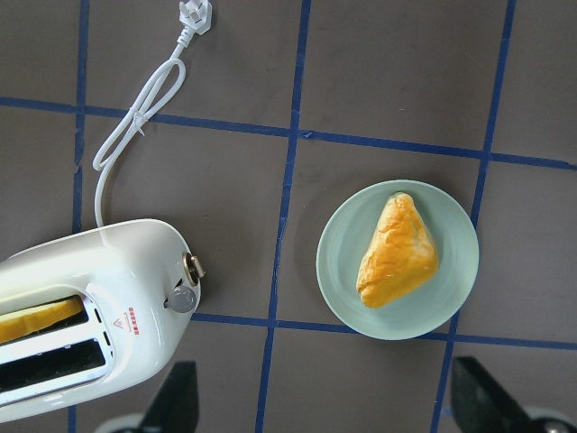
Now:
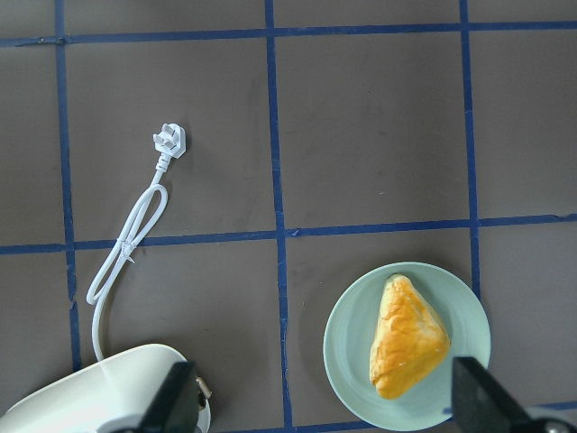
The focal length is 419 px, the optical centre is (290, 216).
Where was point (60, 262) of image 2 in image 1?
[69, 124]
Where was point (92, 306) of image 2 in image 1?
[97, 172]
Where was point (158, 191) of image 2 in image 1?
[176, 66]
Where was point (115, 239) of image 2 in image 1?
[128, 109]
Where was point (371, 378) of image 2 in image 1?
[358, 285]
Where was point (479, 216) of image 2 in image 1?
[492, 150]
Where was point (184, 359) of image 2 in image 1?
[182, 238]
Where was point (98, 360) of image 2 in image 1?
[98, 226]
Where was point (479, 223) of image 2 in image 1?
[490, 156]
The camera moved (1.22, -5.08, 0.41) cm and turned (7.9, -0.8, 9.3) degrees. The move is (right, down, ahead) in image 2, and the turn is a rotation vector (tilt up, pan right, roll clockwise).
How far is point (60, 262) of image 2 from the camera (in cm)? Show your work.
In image 1: (69, 124)
Lens distortion: small
Without the rotation = (69, 124) rotated by (-7.9, 0.8, -9.3) degrees = (72, 219)
Parallax in y = 219 - 262 = -43 px
Pixels from centre = 219 - 216 = 3 px
Depth = (focal length * move down - pixels from centre * move ahead) / parallax = (419 * (-5.08) - 3 * 0.41) / (-43) = (-2128.52 - 1.23) / (-43) = -2129.75 / (-43) = 49.5 cm
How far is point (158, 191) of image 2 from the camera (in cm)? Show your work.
In image 1: (176, 66)
Lens distortion: small
Without the rotation = (176, 66) rotated by (-7.9, 0.8, -9.3) degrees = (169, 148)
Parallax in y = 148 - 191 = -43 px
Pixels from centre = 148 - 216 = -68 px
Depth = (focal length * move down - pixels from centre * move ahead) / parallax = (419 * (-5.08) - (-68) * 0.41) / (-43) = (-2128.52 - (-27.88)) / (-43) = -2100.64 / (-43) = 48.9 cm
